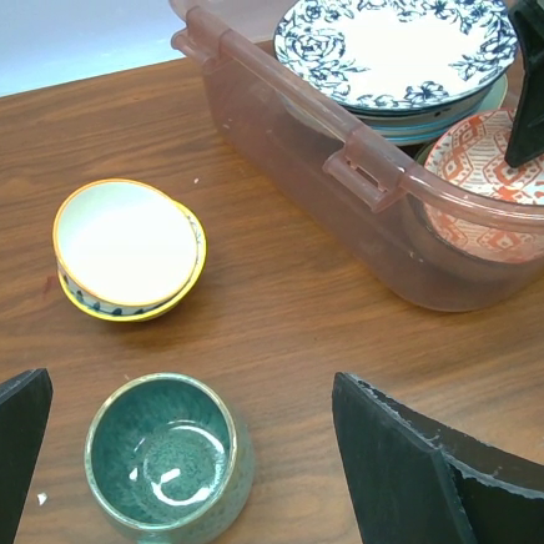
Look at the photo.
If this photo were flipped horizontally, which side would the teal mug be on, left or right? right
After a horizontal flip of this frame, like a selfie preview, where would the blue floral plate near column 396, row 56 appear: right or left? left
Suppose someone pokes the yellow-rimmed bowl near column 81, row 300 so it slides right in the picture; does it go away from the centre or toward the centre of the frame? toward the centre
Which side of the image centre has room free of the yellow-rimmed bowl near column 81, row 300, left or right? right
